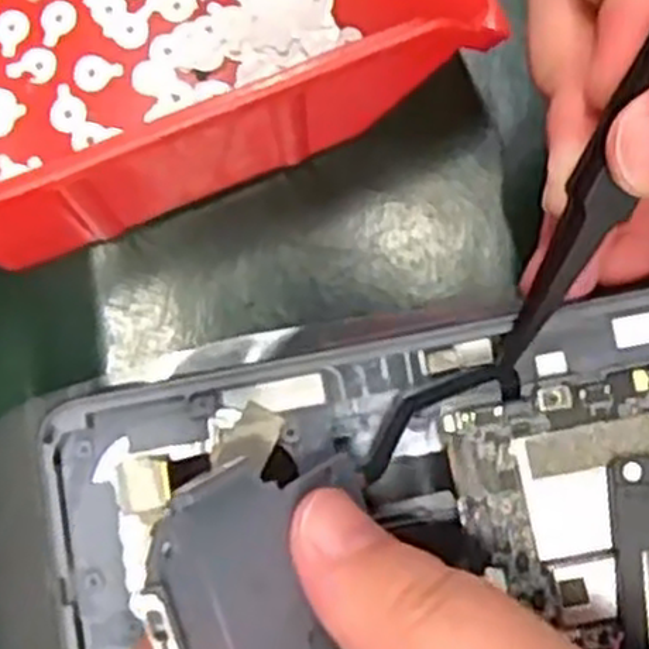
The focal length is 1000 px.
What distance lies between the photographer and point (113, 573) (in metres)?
0.184

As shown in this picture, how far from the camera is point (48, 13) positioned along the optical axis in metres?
0.248

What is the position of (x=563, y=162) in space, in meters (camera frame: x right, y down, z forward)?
(0.041, -0.027, 0.167)

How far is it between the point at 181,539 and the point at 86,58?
0.493 feet

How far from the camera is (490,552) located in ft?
0.587

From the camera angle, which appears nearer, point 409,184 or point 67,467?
point 67,467

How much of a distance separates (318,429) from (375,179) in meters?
0.092

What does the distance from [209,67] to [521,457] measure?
0.416 feet

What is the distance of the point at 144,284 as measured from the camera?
0.816ft

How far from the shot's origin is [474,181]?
0.826 ft

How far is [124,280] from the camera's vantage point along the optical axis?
0.817 ft

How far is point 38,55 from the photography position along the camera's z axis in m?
0.247

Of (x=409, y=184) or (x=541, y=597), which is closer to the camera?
(x=541, y=597)

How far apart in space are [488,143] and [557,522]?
0.108 metres

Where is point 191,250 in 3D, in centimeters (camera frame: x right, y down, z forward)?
(-3.3, -1.9, 25.1)

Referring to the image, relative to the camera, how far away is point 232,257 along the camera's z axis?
0.824ft

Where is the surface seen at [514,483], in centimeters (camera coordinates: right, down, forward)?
(3.3, 2.7, 17.9)

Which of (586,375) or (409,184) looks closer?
(586,375)

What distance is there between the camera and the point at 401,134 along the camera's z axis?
25.3cm

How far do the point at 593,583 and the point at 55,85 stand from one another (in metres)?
0.169
